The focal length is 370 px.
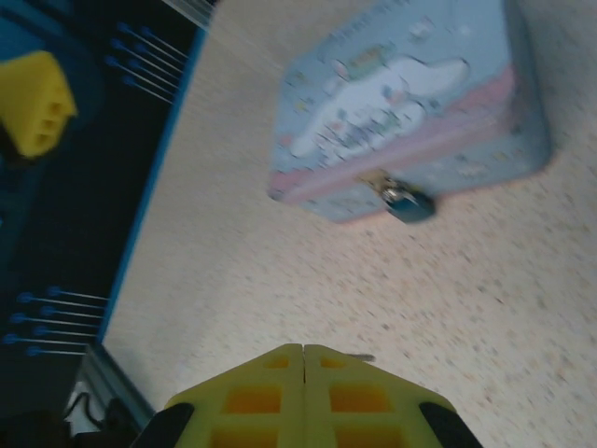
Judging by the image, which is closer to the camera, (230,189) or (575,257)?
(575,257)

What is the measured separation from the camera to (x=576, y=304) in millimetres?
184

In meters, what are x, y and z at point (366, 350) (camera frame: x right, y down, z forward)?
(0.048, 0.089, 0.264)

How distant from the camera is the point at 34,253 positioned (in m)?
0.643

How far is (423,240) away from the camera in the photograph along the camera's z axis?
25.7cm

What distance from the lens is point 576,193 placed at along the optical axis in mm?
198

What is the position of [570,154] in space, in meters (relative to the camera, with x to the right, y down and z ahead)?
(0.154, -0.042, 0.206)

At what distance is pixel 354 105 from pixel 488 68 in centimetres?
8.2

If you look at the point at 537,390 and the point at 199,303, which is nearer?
the point at 537,390

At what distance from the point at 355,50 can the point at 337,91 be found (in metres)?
0.030

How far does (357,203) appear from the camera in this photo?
0.272 meters

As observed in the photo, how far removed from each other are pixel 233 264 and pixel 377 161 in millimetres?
255

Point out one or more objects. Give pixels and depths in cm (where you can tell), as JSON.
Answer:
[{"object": "teal tint", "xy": [408, 203], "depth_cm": 24.2}, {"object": "key", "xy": [361, 357]}]

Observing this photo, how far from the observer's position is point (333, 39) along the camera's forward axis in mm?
272

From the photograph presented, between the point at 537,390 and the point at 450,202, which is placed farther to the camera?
the point at 450,202

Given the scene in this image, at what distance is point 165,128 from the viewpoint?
0.774 m

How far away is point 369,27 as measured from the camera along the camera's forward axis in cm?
24.6

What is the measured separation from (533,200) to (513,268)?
0.138 ft
